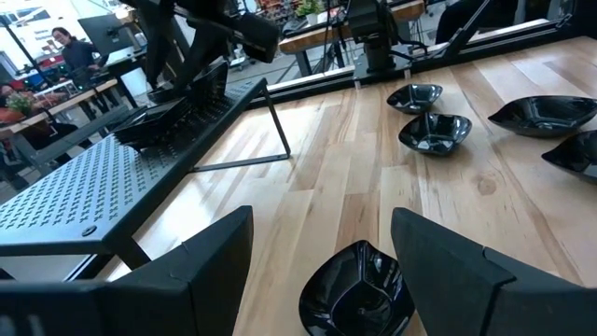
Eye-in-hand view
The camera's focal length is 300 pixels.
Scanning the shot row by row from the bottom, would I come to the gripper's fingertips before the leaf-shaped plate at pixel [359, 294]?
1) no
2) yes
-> 1) no
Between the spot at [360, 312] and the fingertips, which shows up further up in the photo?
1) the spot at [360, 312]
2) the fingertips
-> 2) the fingertips
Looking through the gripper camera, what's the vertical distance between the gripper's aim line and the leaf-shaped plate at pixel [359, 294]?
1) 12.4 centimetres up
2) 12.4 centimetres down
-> 2) 12.4 centimetres down
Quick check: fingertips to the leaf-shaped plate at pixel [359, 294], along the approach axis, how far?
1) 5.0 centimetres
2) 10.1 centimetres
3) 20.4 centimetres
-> 2) 10.1 centimetres
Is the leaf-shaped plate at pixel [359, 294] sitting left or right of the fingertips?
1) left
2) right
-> 2) right
